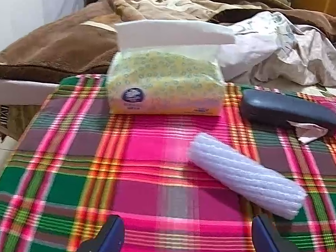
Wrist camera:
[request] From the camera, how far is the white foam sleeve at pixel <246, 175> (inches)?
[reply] ~7.5 in.
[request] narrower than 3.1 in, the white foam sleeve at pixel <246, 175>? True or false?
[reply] True.
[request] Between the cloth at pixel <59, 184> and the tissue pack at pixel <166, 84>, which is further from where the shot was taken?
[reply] The tissue pack.
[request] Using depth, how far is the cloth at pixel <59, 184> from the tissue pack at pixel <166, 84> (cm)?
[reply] ~15.3 cm.
